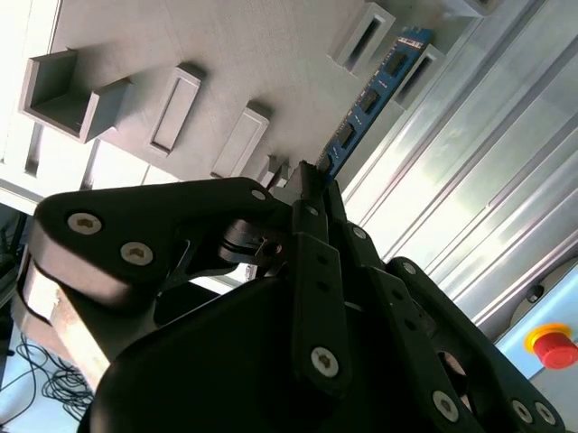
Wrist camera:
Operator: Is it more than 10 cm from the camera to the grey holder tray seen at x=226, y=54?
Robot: Yes.
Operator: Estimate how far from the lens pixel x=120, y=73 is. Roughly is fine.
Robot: 22 cm.
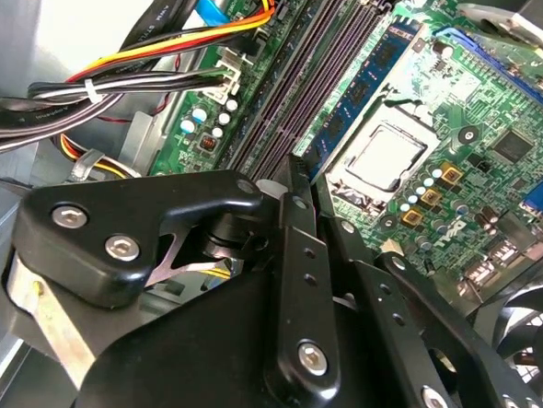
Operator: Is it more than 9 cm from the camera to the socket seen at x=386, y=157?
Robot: Yes.
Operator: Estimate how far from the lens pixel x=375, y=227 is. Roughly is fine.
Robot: 25 cm.
